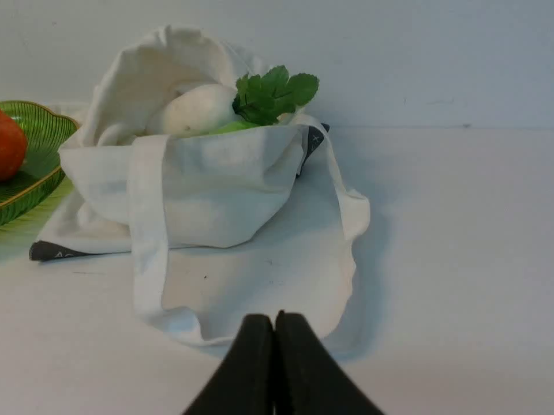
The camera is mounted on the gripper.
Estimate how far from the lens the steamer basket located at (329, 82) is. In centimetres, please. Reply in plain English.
I can't tell, because I don't see any steamer basket.

I'd like to know the distance between the spot at pixel (161, 19) and the spot at pixel (146, 79). In centimetres, please. Reply in plain English.
My estimate is 8.7 centimetres.

Find out if the cloth bag located at (223, 184) is farther than 19 centimetres from the camera
(yes/no)
Yes

